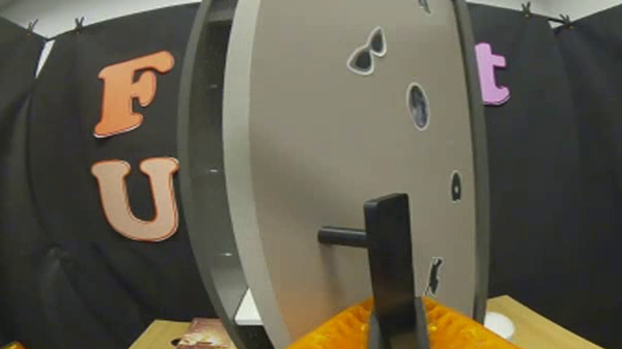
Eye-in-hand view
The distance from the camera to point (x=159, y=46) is 37 inches.
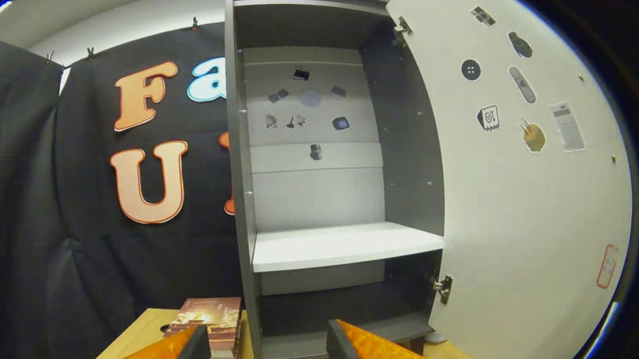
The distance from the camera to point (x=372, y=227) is 23 inches.
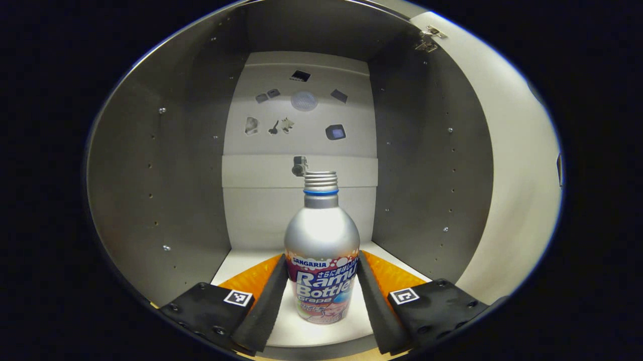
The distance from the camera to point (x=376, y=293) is 3 inches.
